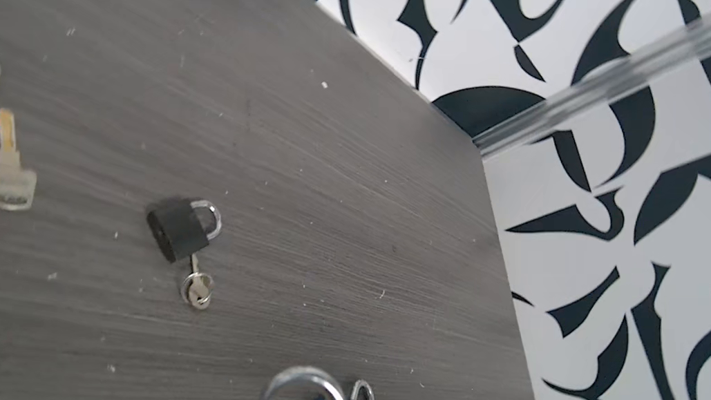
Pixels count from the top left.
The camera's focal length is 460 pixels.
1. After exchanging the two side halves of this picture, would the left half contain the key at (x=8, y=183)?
No
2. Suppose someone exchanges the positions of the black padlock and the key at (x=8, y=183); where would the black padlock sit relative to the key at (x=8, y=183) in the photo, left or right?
Left
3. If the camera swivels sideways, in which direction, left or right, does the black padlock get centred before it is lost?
Left
